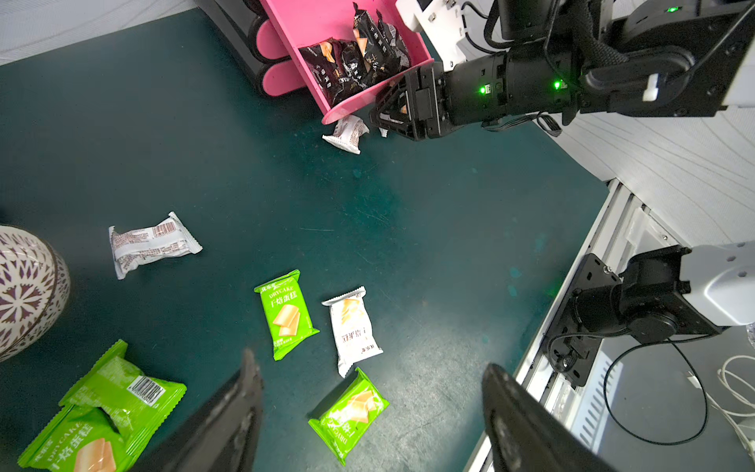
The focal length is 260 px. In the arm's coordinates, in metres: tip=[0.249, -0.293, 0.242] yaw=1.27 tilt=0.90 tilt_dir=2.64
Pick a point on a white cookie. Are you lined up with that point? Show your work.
White cookie: pixel (347, 133)
Spot straight below the gripper: (324, 359)
Error right in the image: about 0.009 m
Error up in the image: about 0.277 m
Image right, in the arm's axes = (cos(yaw), sin(yaw)) = (cos(1.27), sin(1.27)) = (0.296, 0.955)
Image up, in the arm's axes = (-sin(yaw), cos(yaw)) = (-0.955, 0.296)
Move = error right * image right + error up * image up = 0.009 * (0.296, 0.955) + 0.277 * (-0.955, 0.296) = (-0.262, 0.091) m
Goal = tip + move = (0.249, -0.293) + (-0.262, 0.091) = (-0.013, -0.202) m
Distance to move = sqrt((-0.262)^2 + 0.091^2) = 0.277 m
Lined up (within 0.02 m)? 0.277 >= 0.02, so no
